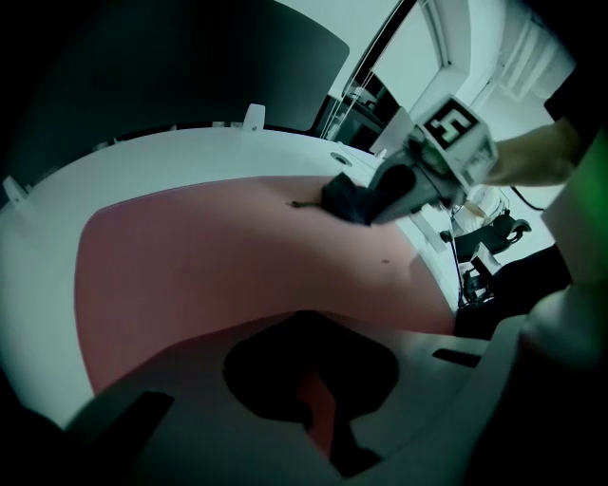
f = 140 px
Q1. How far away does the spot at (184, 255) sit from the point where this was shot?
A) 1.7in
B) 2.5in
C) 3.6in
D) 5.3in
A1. C)

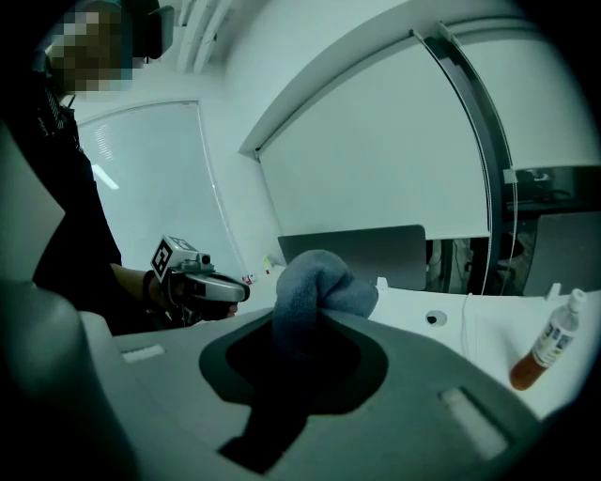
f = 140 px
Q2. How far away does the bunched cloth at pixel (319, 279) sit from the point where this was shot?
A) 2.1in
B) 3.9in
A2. B)

